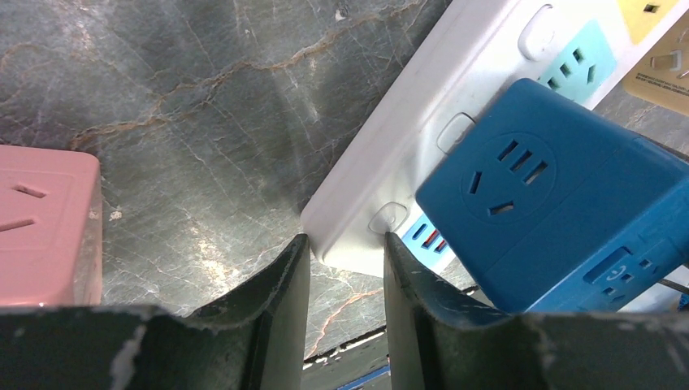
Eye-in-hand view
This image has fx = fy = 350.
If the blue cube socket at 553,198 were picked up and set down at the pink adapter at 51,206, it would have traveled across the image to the left.
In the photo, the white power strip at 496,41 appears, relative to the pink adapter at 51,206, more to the right.
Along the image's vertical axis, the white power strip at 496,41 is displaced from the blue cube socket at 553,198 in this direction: up.
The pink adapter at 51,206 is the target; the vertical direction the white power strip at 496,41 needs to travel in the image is down.
